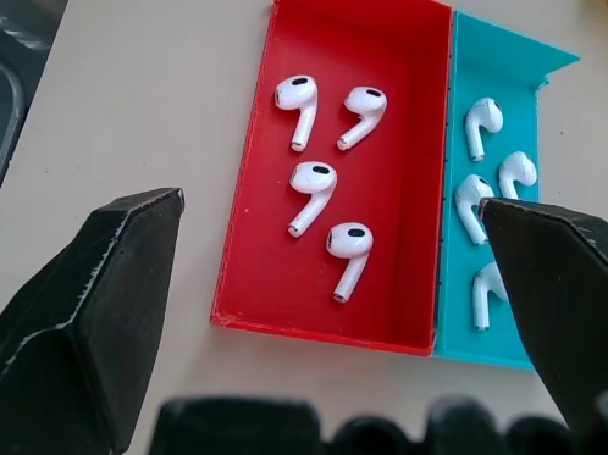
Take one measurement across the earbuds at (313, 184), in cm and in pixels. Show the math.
Physical size ≈ 2.4 cm
Edges: (313, 161), (313, 221)
Apparent size = 221 - 161 = 60 px
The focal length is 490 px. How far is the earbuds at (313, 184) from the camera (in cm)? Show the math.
Distance = focal length · physical size / apparent size = 490 · 2.4 / 60 = 19.6 cm
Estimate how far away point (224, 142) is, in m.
0.198
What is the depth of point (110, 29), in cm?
19.7
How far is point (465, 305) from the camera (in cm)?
20.8
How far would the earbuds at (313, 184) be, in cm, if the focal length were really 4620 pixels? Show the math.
Distance = focal length · physical size / apparent size = 4620 · 2.4 / 60 = 184.8 cm
